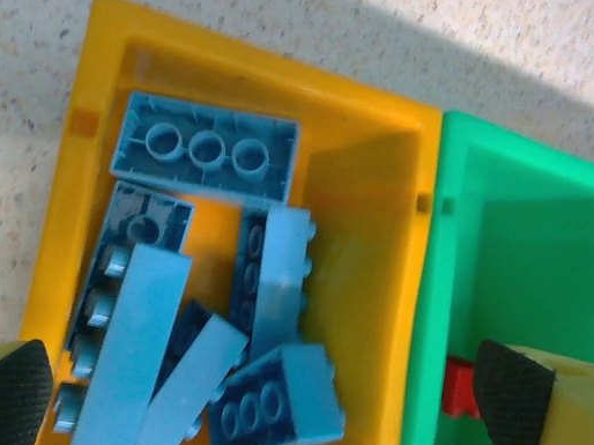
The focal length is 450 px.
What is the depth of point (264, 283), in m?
0.180
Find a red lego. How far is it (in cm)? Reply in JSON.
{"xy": [457, 387], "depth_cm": 21.8}
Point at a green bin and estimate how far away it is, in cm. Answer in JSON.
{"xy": [534, 249], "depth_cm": 23.7}
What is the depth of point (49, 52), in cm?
18.2
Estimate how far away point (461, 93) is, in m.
0.267
